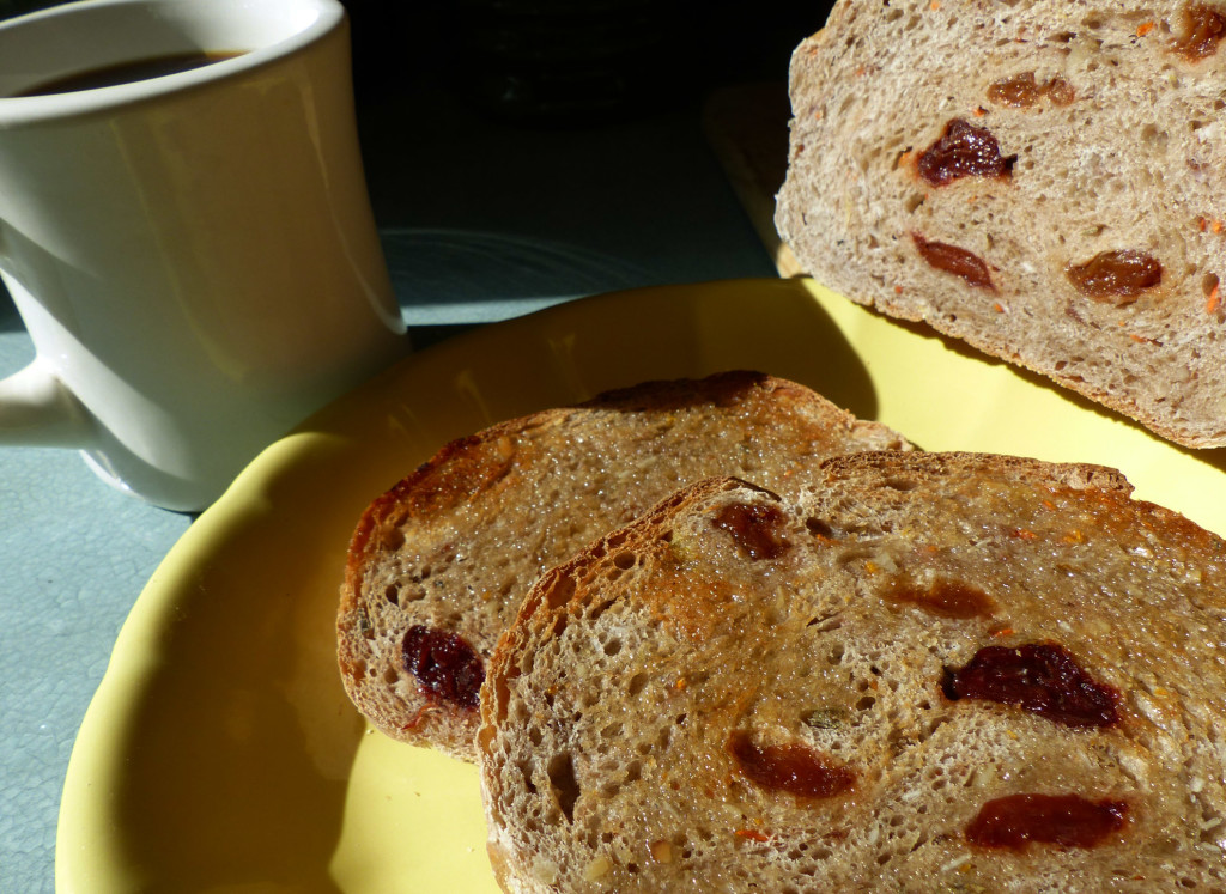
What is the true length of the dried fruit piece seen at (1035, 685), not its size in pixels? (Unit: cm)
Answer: Approx. 2.2cm.
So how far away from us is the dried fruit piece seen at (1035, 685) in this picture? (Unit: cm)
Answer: Approx. 16.2cm.
